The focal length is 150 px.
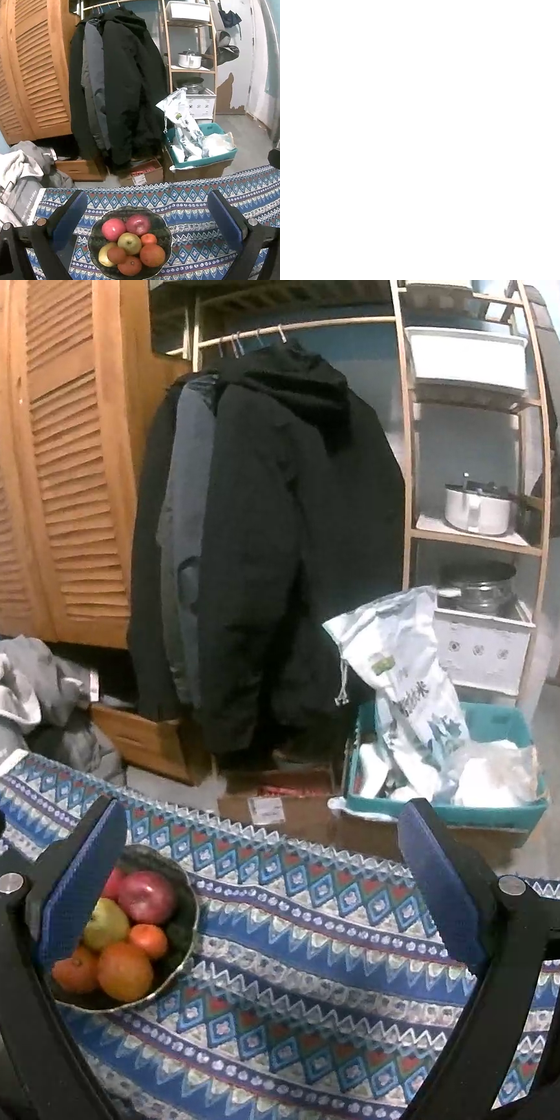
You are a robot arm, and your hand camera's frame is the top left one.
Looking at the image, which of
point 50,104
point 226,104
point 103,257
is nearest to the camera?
point 103,257

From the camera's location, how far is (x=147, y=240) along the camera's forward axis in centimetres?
32.8

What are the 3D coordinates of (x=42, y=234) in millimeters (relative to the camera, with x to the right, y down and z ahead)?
(-53, 49, 53)

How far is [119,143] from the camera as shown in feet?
2.145

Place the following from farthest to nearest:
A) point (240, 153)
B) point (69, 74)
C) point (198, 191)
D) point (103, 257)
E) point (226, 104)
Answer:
point (226, 104)
point (240, 153)
point (69, 74)
point (198, 191)
point (103, 257)

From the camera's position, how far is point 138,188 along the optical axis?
50.8 centimetres

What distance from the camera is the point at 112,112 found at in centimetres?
58.4

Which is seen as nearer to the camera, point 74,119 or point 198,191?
point 198,191

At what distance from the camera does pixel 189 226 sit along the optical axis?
36.1 centimetres

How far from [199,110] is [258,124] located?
4.400 ft

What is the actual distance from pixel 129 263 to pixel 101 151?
0.580 m

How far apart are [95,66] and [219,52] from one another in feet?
2.427

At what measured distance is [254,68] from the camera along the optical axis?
1.268m

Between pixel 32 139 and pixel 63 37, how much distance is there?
67.0cm

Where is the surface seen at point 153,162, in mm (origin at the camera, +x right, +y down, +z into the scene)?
(90, 144, 939)

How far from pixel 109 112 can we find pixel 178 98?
348 mm

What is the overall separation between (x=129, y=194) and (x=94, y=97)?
41.3cm

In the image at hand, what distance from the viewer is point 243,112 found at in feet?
5.481

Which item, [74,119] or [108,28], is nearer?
[108,28]

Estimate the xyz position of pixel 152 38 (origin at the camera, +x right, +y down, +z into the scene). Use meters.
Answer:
(0.084, -0.740, 0.870)

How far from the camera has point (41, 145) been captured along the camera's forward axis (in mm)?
888

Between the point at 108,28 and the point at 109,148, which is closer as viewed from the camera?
the point at 108,28

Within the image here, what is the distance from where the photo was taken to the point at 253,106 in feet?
4.921
